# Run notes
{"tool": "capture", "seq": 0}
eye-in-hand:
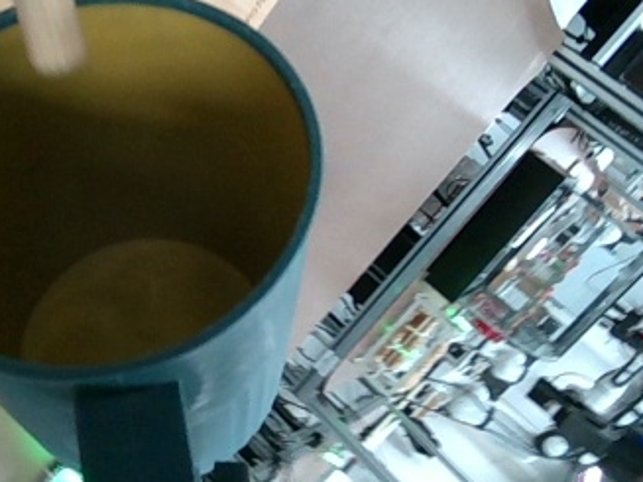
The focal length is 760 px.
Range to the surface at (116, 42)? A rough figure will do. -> 6in
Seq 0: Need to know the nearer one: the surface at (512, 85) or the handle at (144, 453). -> The handle at (144, 453)
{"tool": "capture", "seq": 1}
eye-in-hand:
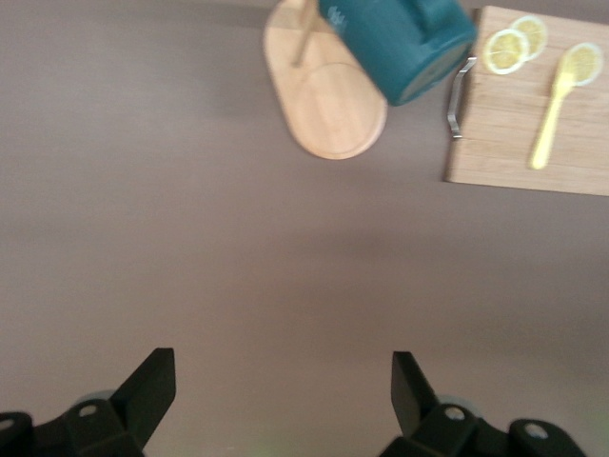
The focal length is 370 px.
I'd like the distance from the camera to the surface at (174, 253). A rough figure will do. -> 21in
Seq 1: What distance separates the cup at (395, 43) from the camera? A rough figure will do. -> 10in
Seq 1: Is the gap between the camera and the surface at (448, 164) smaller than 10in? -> No
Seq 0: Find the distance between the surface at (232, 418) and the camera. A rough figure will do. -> 6in
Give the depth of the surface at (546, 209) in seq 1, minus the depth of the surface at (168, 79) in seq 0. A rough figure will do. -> 17in
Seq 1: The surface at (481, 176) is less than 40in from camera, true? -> Yes
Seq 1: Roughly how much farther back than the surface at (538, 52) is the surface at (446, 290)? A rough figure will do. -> 4in
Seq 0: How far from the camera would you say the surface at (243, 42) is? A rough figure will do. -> 6in
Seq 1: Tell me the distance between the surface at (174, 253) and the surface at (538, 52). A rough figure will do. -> 23in
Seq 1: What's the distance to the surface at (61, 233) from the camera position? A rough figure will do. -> 20in
